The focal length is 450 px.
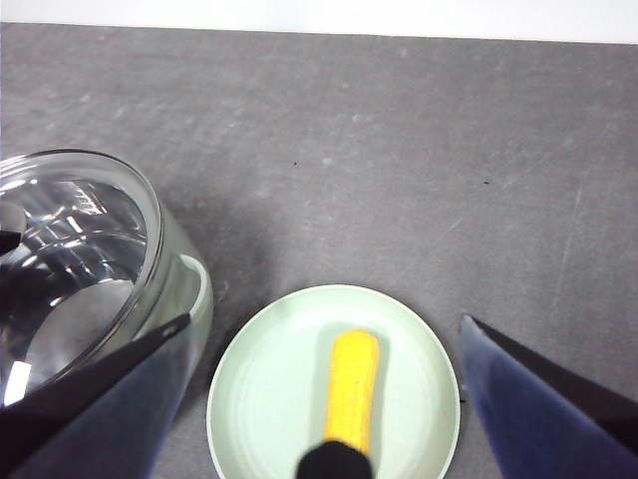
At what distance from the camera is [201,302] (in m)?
0.312

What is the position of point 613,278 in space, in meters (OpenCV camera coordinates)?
(0.265, 0.038, 0.418)

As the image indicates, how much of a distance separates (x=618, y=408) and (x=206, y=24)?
84.6 cm

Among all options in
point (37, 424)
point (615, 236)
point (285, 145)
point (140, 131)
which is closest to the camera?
point (37, 424)

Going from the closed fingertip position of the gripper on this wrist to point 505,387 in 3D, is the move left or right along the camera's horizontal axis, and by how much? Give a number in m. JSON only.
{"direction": "right", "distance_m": 0.042}

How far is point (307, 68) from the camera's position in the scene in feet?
2.214

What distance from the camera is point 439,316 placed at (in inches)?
16.39

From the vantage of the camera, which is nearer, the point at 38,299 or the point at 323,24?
the point at 38,299

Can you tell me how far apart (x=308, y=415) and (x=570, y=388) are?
1.029 ft

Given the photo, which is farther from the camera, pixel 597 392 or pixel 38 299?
pixel 38 299

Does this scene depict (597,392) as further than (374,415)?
No

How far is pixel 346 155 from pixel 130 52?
18.10 inches

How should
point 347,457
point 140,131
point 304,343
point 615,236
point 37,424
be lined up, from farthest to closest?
point 140,131
point 615,236
point 304,343
point 347,457
point 37,424

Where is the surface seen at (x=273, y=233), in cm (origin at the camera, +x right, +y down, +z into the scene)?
(-5.9, -0.6, 49.7)

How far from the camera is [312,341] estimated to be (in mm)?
410

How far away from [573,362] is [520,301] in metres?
0.065

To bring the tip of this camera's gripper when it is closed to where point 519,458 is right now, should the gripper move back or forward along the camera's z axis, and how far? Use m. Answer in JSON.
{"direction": "back", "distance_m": 0.034}

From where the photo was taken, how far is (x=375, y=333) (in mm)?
406

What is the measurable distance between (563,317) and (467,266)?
9.4 cm

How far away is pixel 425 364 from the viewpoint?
1.246 ft

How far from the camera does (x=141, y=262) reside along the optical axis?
1.431 feet

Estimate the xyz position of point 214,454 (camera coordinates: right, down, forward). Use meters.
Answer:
(-0.086, 0.166, 0.347)

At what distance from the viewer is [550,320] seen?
401 mm

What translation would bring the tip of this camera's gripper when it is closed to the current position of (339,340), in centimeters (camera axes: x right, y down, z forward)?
(1.0, 6.0, 24.0)

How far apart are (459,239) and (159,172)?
37.6 centimetres

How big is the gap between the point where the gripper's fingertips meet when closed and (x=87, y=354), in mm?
211

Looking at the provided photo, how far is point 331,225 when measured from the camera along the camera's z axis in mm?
495
